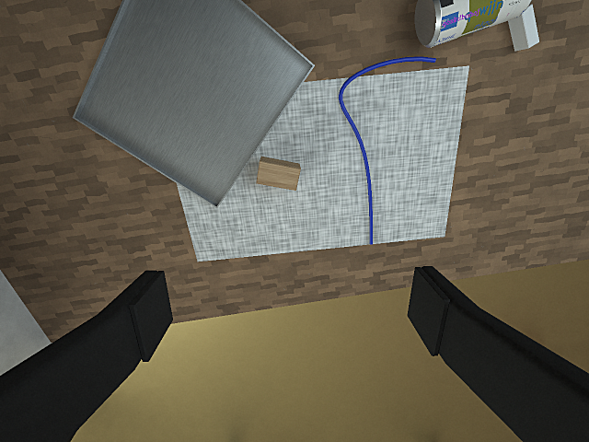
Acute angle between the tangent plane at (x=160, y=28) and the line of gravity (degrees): 90
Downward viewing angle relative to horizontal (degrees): 66
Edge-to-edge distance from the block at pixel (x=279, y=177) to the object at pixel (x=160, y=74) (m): 0.011
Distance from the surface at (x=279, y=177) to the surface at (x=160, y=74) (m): 0.226
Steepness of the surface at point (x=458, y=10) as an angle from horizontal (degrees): 8
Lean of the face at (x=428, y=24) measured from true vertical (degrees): 0
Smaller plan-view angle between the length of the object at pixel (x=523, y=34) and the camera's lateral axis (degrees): 59
